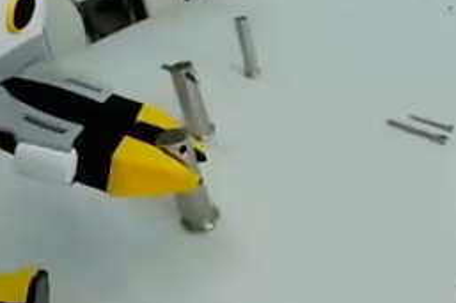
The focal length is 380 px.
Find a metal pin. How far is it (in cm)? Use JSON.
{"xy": [183, 75], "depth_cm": 28.3}
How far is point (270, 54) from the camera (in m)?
0.43
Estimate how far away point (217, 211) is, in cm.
23.6
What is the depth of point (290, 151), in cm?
27.6
